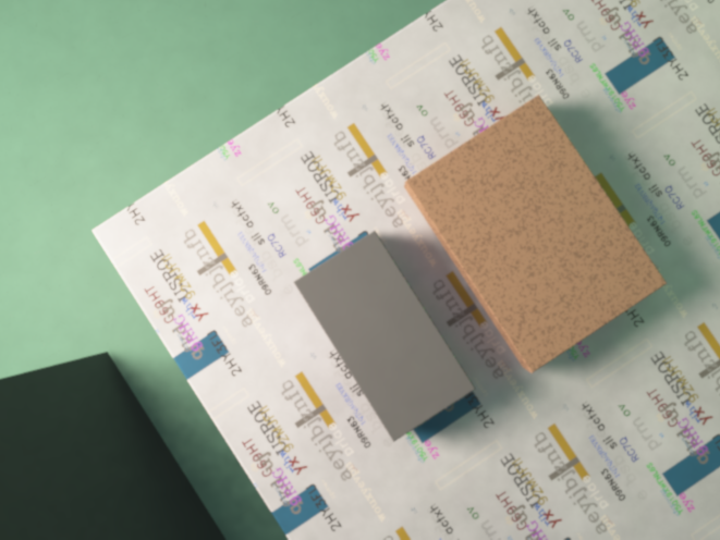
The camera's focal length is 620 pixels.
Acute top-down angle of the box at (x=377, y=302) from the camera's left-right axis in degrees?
58

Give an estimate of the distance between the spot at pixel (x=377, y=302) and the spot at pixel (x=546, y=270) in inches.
5.4

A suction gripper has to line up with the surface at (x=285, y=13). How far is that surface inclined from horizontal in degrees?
0

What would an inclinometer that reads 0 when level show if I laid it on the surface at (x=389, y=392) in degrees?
0

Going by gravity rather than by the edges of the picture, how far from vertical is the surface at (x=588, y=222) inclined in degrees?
90

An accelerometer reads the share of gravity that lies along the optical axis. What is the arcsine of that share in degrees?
87

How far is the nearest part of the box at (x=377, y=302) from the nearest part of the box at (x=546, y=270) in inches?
1.7

